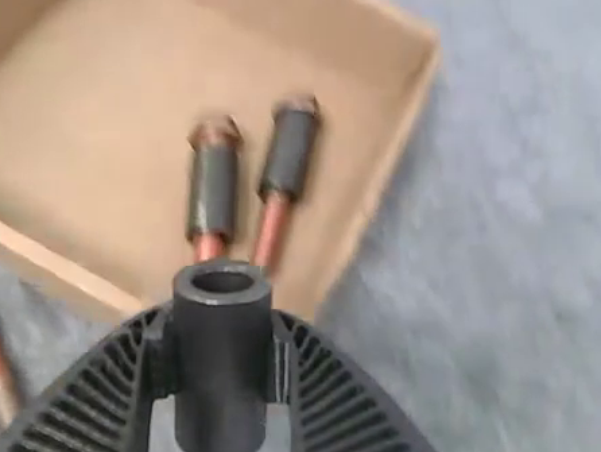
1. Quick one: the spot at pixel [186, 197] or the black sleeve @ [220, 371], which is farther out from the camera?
the spot at pixel [186, 197]
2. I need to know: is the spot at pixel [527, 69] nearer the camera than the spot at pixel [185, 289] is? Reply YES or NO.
NO.
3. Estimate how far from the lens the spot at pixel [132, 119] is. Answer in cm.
The spot at pixel [132, 119] sits about 26.1 cm away.
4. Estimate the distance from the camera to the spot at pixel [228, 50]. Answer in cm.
About 28.9 cm from the camera.
